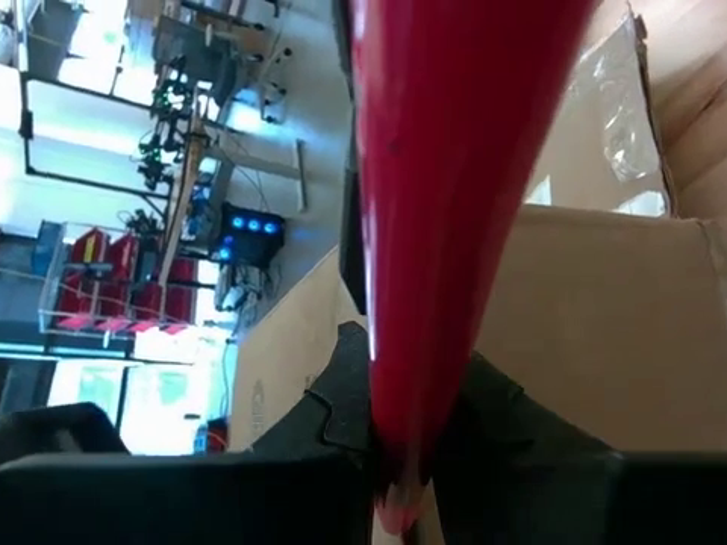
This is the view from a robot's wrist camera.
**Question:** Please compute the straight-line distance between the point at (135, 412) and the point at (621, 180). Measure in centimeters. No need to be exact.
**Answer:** 394 cm.

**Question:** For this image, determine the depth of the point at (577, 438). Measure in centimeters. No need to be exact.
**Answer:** 6 cm.

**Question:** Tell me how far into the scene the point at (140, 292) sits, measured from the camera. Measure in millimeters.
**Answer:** 3533 mm.

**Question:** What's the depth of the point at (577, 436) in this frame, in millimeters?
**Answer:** 62 mm.

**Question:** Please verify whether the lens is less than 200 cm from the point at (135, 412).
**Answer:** No.

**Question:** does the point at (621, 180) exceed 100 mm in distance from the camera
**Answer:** Yes.

